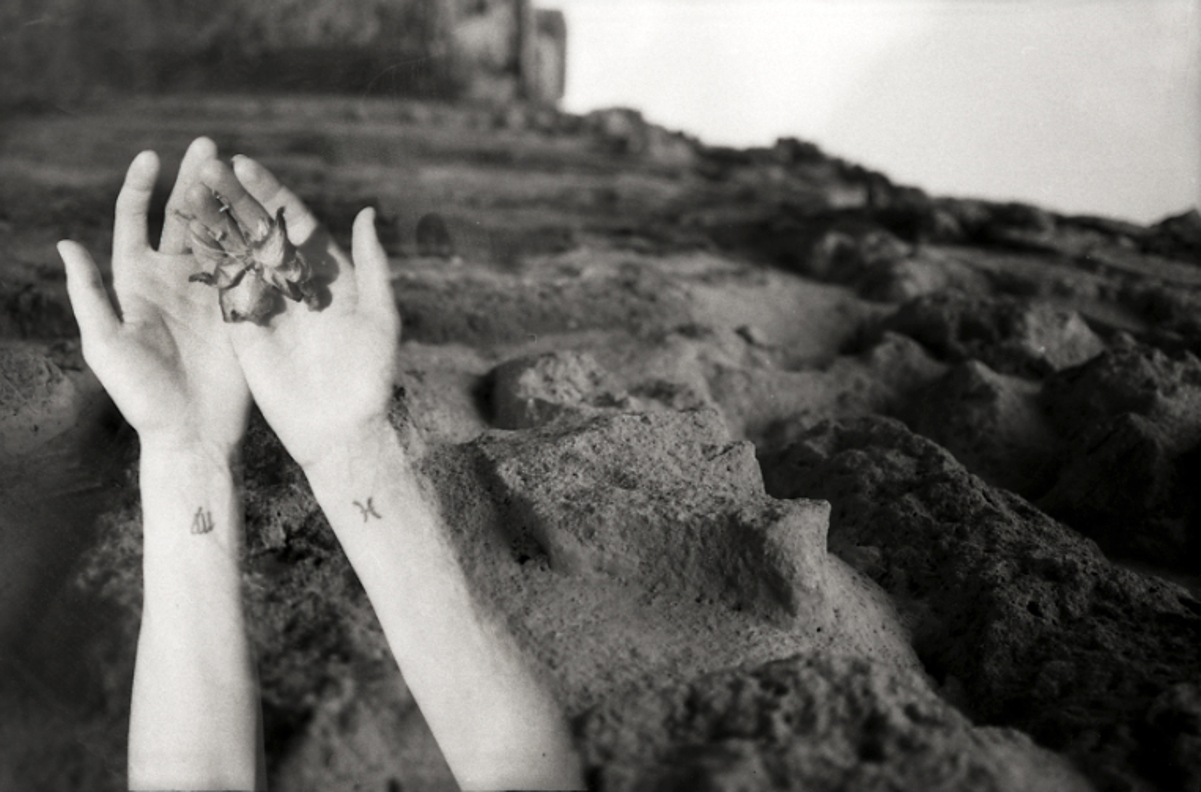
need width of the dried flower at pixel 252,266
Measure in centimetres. about 8.0 centimetres
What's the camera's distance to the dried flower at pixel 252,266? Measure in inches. about 34.0 inches
